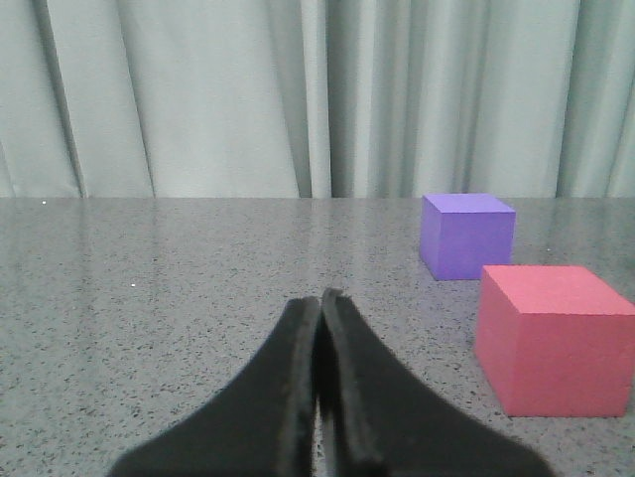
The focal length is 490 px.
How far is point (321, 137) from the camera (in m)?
0.658
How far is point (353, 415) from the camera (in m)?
0.069
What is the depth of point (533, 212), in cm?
60.4
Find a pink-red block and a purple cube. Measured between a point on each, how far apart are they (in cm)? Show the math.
Pink-red block: at (557, 330), depth ~ 23.7 cm
Purple cube: at (466, 228), depth ~ 39.7 cm
Offset across the image ~ 4.6 cm
Depth offset = 39.7 - 23.7 = 16.0 cm
Straight-line distance = sqrt(offset across the image**2 + depth offset**2) = sqrt(4.6**2 + 16.0**2) = 16.6 cm
